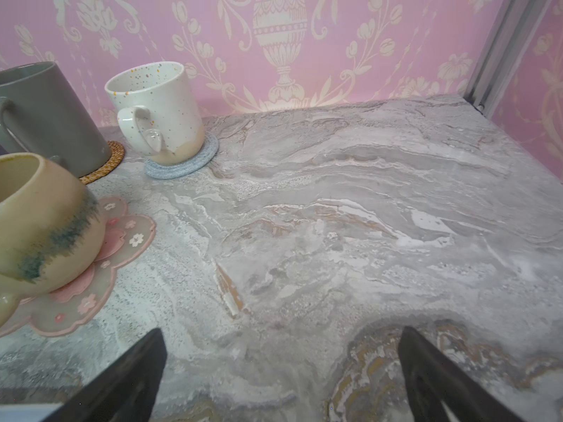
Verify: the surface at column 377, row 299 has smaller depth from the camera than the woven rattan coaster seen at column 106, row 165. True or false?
True
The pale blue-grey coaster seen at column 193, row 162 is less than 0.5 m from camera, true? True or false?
True
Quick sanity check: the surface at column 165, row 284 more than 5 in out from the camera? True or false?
True
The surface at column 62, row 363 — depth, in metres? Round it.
Approximately 0.17 m.
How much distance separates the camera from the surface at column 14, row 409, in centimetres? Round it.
Roughly 15 cm from the viewpoint.
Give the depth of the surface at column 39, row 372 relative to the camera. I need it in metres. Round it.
That's 0.17 m.
